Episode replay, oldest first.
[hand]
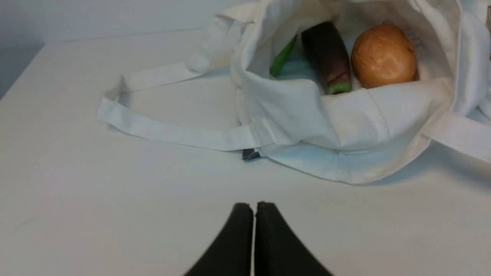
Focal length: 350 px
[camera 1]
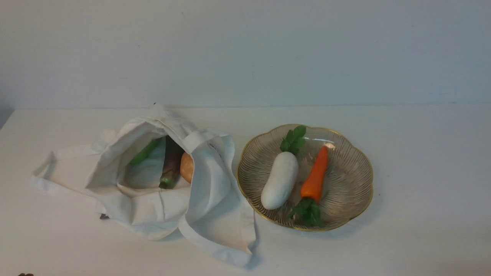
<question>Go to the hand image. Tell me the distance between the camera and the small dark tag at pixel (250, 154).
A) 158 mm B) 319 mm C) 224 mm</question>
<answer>B</answer>
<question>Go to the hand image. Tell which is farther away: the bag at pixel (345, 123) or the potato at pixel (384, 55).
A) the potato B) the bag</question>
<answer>A</answer>
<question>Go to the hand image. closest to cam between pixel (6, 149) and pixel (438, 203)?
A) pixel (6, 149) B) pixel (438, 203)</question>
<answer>B</answer>
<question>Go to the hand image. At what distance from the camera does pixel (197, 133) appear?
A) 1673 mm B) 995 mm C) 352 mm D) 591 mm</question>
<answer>C</answer>
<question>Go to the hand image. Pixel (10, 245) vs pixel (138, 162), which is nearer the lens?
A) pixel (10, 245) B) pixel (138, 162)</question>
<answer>A</answer>
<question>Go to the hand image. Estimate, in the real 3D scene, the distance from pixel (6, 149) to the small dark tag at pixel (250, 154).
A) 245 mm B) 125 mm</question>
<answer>A</answer>
